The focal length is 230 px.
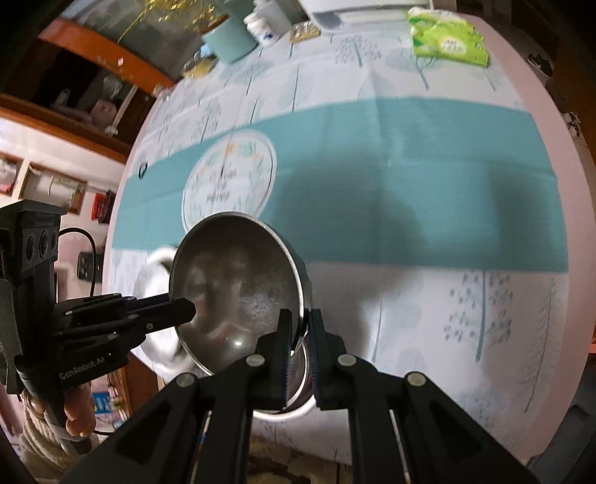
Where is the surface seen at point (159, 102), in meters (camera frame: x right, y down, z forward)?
(-0.514, -0.568, 0.579)

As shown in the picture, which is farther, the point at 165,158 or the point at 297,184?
the point at 165,158

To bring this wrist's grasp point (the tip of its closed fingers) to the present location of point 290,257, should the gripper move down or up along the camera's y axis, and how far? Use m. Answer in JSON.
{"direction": "up", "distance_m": 0.036}

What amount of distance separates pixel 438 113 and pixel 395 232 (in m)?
0.174

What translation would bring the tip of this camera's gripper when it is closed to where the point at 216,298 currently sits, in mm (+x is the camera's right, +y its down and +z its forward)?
(-63, -4, 33)

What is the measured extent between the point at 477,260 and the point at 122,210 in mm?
796

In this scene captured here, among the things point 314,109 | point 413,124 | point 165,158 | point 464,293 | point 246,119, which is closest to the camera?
point 464,293

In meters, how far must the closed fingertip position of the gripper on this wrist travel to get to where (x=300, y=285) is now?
0.026

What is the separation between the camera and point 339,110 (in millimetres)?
263

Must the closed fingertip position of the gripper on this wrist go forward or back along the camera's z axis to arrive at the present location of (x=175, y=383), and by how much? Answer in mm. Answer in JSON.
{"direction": "back", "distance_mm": 67}

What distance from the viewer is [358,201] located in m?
0.238

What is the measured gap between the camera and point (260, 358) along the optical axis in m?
0.080

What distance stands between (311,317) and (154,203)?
47.3 cm

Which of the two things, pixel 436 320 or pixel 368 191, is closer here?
pixel 436 320

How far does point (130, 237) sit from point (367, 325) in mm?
565

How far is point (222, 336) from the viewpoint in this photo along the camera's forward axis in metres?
0.154

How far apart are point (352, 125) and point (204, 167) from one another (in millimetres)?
262

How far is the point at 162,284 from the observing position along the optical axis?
34.2 cm

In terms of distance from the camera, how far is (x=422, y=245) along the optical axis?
20.4 centimetres

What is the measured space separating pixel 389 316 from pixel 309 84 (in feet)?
1.172

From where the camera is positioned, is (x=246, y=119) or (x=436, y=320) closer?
(x=436, y=320)

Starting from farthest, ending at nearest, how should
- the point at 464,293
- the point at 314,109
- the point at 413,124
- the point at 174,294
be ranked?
the point at 314,109 > the point at 413,124 > the point at 464,293 > the point at 174,294

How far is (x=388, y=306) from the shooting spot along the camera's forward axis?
210mm

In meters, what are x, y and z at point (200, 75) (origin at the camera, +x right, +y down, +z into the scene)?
(-0.286, -0.524, 0.456)

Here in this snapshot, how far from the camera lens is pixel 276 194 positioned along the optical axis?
28.5cm

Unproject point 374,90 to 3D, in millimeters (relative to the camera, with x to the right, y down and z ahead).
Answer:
(106, -233, 246)

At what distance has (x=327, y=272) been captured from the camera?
243mm
